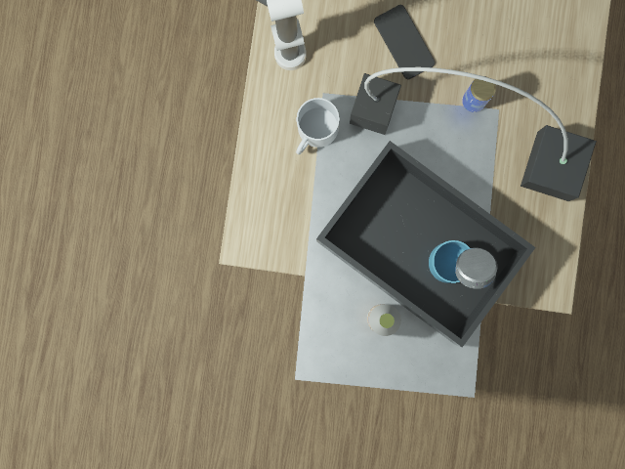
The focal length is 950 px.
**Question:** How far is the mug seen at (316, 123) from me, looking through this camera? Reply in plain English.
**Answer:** It's roughly 2.13 metres from the lens.

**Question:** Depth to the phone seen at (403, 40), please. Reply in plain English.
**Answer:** About 2.14 metres.

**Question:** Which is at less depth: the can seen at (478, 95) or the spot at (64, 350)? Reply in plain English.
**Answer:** The can seen at (478, 95) is closer.

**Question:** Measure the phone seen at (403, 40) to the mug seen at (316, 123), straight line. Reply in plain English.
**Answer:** 0.27 metres or so.

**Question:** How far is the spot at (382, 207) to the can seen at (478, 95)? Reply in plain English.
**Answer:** Best guess: 0.33 metres.

